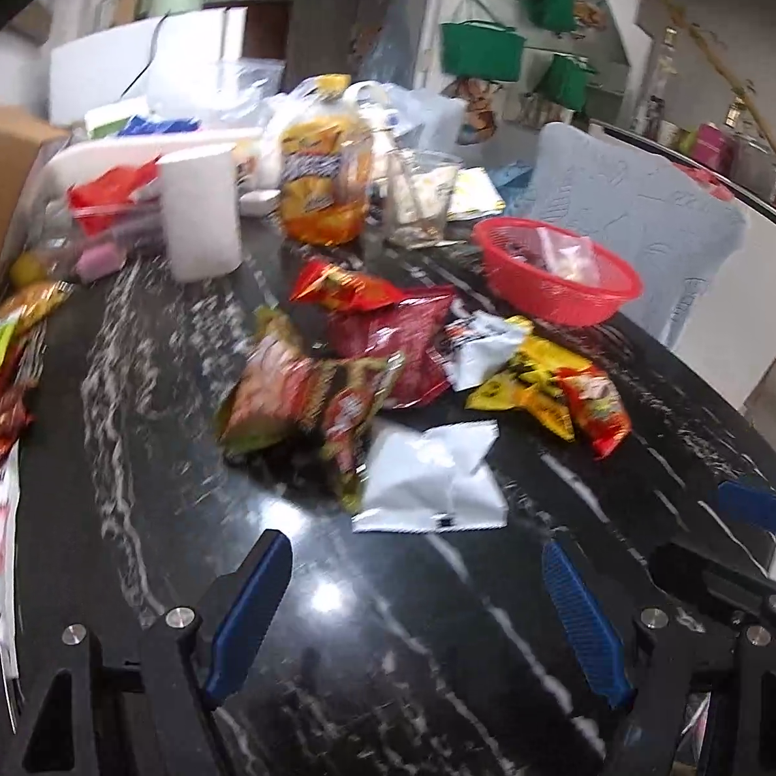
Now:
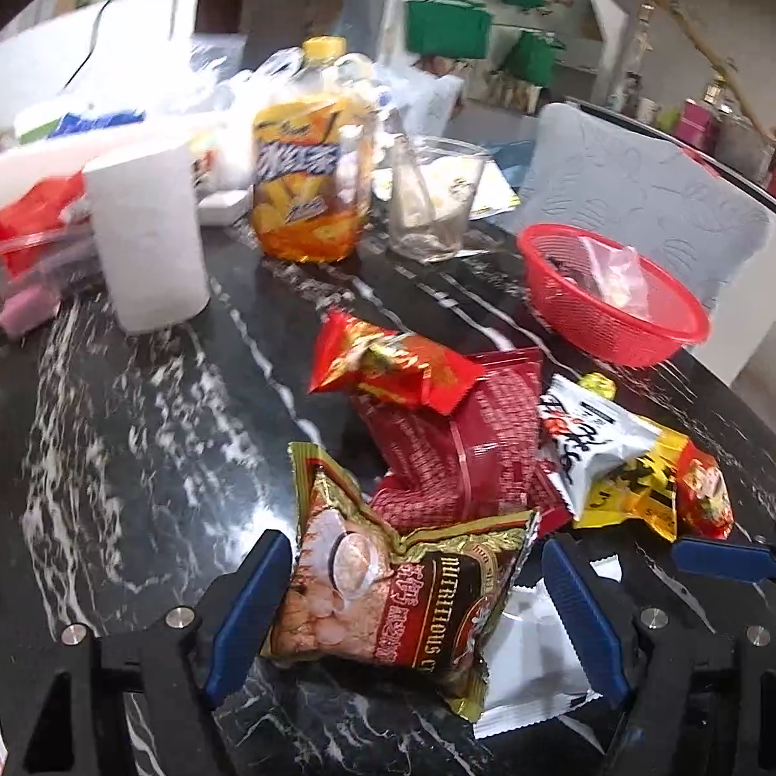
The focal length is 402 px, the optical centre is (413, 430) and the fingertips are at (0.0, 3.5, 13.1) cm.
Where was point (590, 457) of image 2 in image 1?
[470, 346]
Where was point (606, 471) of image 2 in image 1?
[496, 367]
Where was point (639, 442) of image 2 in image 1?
[515, 340]
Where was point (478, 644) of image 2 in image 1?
[356, 438]
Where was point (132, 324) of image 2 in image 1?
[182, 274]
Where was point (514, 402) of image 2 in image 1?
[423, 312]
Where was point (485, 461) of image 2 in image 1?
[387, 337]
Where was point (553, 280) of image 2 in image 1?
[501, 256]
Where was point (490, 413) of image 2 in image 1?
[404, 316]
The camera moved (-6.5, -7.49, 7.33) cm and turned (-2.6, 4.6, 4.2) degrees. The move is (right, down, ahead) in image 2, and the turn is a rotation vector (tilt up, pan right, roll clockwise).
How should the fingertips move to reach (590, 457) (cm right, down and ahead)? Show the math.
In image 1: (470, 346)
Lens distortion: too large to triangulate
Depth by eye ~ 16.1 cm
Right of the camera ~ 7.6 cm
Down from the camera ~ 1.2 cm
From the fingertips = (right, down, depth) - fingertips = (7.6, 1.2, 16.1) - (0.0, 3.5, 13.1) = (7.6, -2.3, 3.0) cm
Is that point where the fingertips would close? no
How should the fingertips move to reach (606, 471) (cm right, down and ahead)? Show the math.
In image 1: (496, 367)
Lens distortion: too large to triangulate
Depth by eye ~ 17.5 cm
Right of the camera ~ 9.2 cm
Down from the camera ~ 1.9 cm
From the fingertips = (right, down, depth) - fingertips = (9.2, 1.9, 17.5) - (0.0, 3.5, 13.1) = (9.2, -1.6, 4.4) cm
Is that point where the fingertips would close? no
